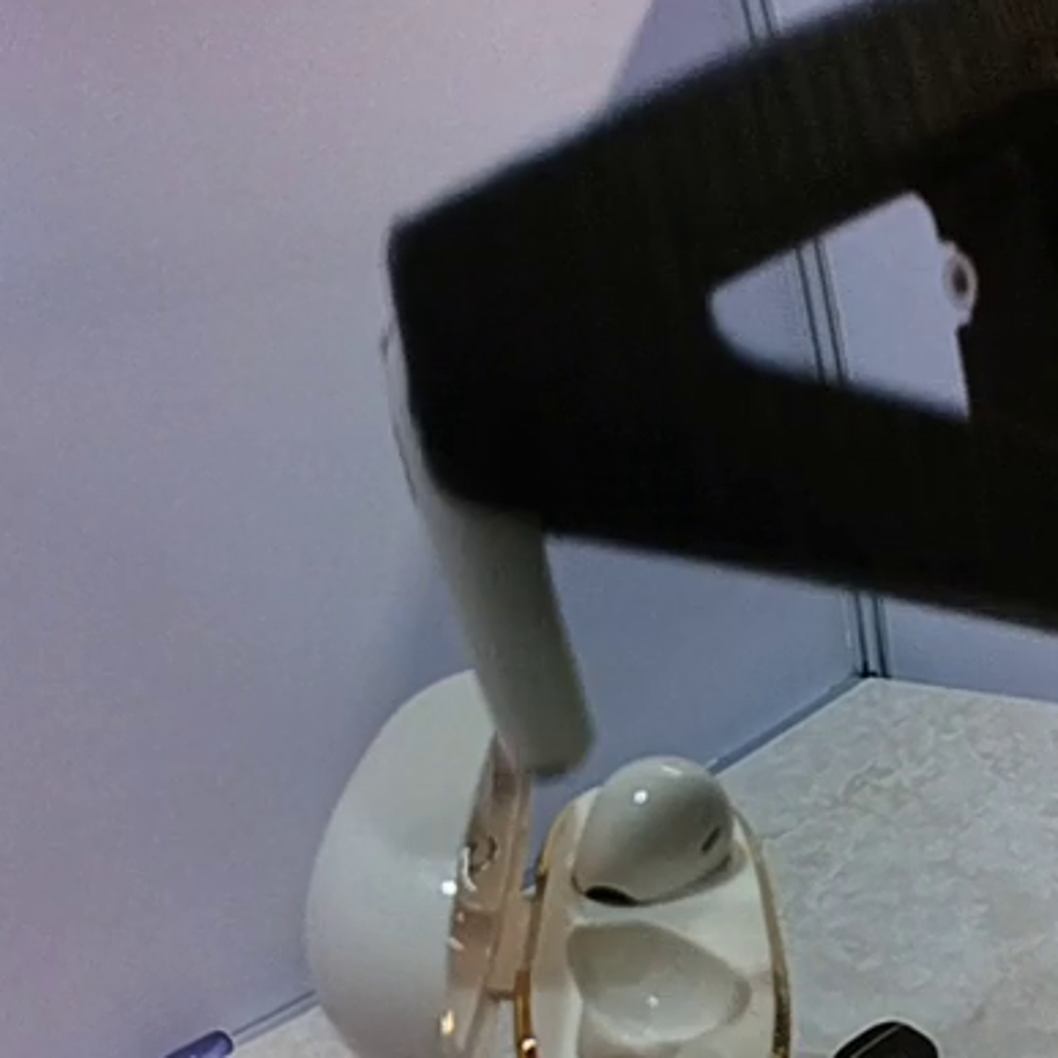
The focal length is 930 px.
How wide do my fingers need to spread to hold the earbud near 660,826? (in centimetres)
1.4cm.
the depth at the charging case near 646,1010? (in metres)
0.071m.
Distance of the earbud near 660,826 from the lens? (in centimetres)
8.6cm.
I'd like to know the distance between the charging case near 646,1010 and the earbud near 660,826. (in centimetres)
1.9cm.
